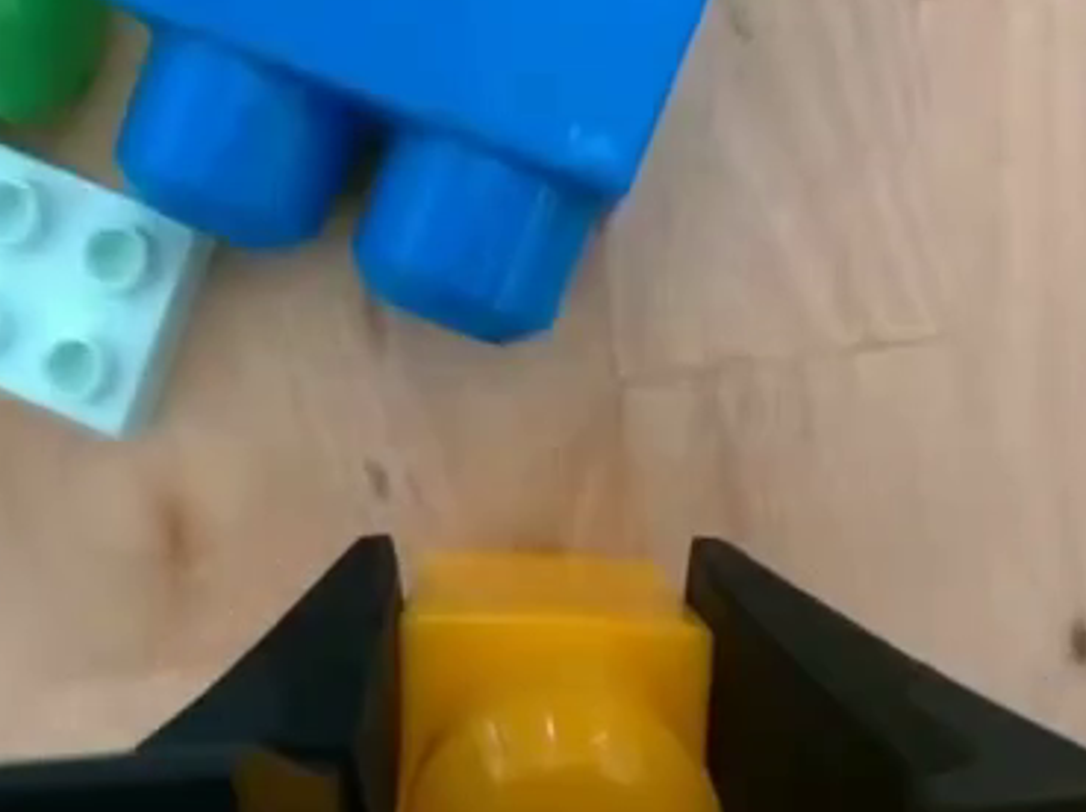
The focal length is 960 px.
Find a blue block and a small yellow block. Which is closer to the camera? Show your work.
Blue block: at (439, 63), depth ≈ 9.9 cm
Small yellow block: at (560, 736), depth ≈ 7.7 cm
Compare the depths: 7.7 < 9.9
Closer to the camera: small yellow block
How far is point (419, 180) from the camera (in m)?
0.103
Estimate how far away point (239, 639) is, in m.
0.139
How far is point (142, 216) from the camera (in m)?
0.124
